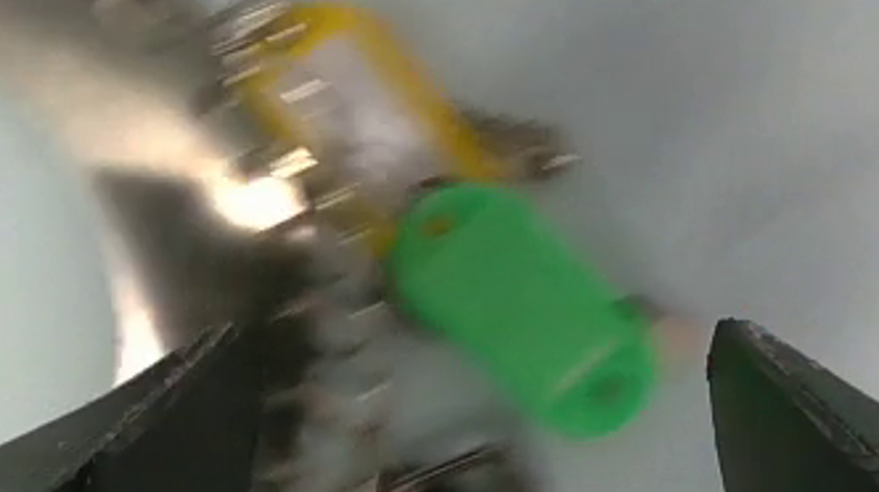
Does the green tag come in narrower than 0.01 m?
No.
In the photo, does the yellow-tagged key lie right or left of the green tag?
left
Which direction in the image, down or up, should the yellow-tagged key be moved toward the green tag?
down
